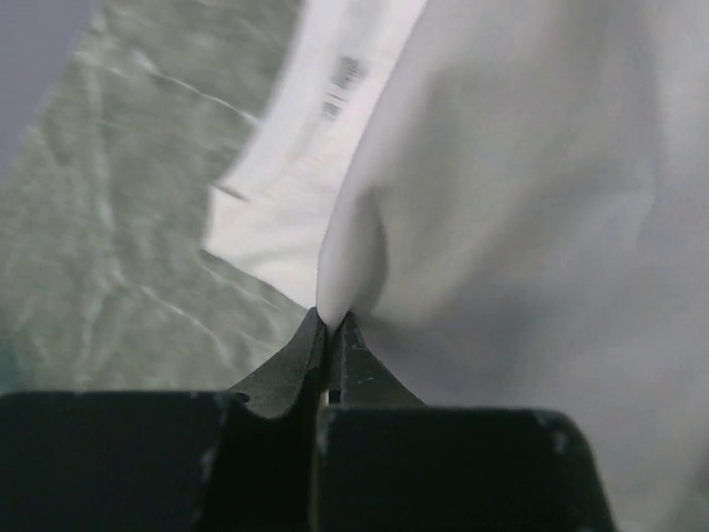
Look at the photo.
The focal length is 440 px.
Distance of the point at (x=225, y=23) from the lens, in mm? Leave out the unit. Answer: 271
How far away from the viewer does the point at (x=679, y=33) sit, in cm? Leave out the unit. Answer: 16.1
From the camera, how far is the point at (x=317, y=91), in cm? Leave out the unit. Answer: 24.3
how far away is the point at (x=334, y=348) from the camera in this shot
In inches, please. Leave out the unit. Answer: 4.4
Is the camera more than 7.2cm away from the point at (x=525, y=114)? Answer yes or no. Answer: Yes.
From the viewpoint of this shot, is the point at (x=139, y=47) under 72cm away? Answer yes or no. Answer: Yes.
